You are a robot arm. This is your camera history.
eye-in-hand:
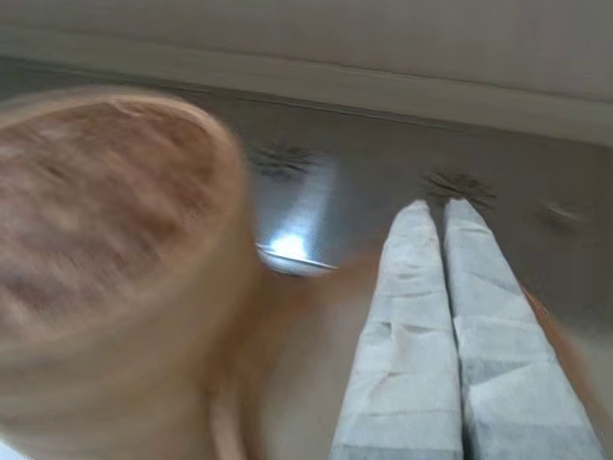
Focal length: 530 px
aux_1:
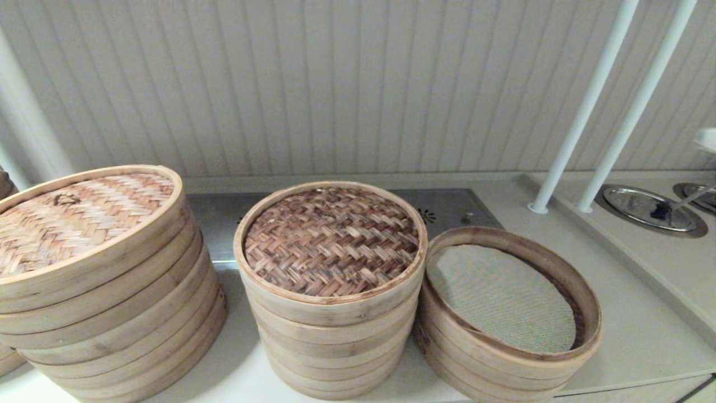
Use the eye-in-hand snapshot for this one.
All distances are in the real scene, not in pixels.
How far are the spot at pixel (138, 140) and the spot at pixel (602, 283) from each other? ~51.5 cm.
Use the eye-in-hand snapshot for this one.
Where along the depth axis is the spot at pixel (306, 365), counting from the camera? ~45.5 cm.
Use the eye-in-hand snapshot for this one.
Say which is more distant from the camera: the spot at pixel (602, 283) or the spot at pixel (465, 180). The spot at pixel (465, 180).
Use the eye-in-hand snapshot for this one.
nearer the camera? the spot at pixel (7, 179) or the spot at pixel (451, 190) The spot at pixel (7, 179).
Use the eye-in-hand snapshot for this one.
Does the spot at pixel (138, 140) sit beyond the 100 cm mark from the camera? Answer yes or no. No.
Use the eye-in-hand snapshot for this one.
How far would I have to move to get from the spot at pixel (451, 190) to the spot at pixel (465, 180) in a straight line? ~3.5 cm.
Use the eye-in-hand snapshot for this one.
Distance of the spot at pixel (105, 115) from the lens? ~50.5 cm.
